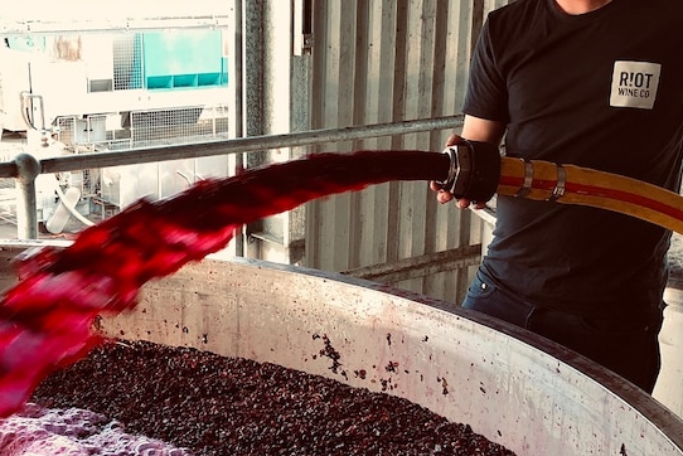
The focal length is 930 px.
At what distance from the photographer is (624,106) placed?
63.5 inches

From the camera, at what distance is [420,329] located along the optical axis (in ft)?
5.01

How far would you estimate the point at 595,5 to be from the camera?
1.64m

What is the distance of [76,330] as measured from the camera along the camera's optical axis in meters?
1.25

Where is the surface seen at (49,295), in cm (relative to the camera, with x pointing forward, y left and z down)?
(119, 38, 9)

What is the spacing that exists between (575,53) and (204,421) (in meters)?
0.90

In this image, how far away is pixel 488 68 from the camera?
1.77 meters

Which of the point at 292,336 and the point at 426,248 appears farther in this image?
the point at 426,248

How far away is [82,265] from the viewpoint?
3.98ft

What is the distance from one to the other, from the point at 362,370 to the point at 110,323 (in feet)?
1.69

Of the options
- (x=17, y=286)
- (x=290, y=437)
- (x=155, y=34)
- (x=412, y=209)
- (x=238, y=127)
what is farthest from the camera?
(x=155, y=34)

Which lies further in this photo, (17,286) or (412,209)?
(412,209)

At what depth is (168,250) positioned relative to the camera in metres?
1.27

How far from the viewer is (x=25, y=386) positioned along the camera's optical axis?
1251 millimetres

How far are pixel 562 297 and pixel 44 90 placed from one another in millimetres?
5654

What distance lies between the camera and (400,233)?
13.4 feet

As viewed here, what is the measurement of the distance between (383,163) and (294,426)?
1.51ft

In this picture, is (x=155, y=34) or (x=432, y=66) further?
(x=155, y=34)

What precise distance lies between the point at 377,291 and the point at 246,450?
13.5 inches

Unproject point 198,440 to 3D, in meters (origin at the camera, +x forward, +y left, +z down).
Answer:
(1.45, 0.22, 0.33)

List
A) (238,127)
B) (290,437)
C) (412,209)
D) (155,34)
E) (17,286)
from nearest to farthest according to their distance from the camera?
(17,286), (290,437), (238,127), (412,209), (155,34)

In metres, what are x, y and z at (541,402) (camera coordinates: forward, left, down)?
(1.37, -0.29, 0.25)

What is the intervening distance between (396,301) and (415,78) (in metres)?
2.47
